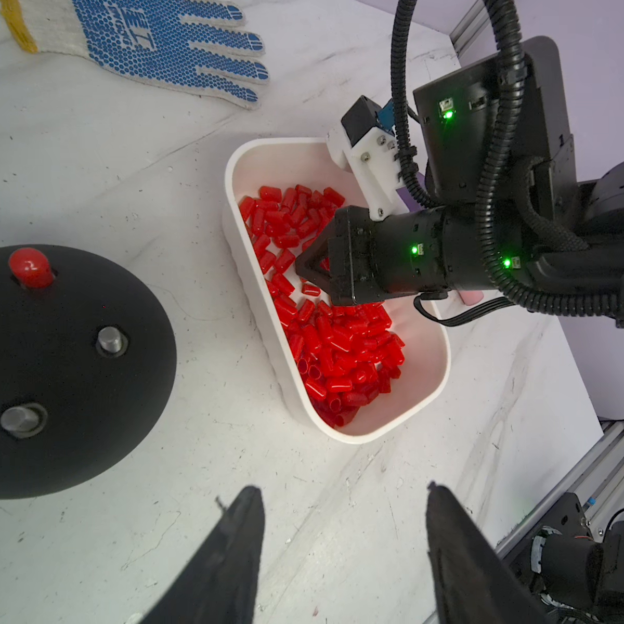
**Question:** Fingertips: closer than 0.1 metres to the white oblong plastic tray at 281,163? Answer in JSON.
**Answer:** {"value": false}

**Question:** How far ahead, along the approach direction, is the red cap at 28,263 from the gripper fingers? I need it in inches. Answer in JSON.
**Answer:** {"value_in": 2.8}

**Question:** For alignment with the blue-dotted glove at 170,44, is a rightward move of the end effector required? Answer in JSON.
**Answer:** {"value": false}

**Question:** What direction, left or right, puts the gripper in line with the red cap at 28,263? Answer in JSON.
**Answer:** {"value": "left"}

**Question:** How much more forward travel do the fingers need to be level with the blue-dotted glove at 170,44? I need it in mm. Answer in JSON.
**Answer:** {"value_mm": 350}

